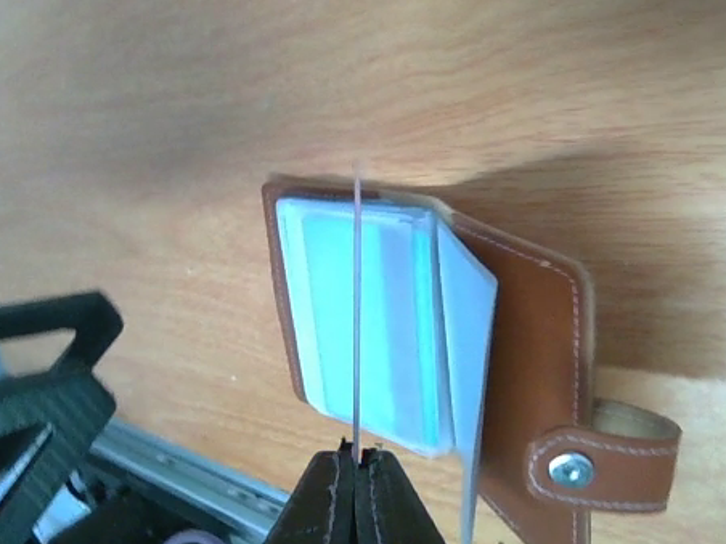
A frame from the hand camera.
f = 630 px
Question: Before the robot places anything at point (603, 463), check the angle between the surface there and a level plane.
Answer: 23°

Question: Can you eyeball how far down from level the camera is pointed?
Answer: 44°

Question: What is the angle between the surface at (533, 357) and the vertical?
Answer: 62°

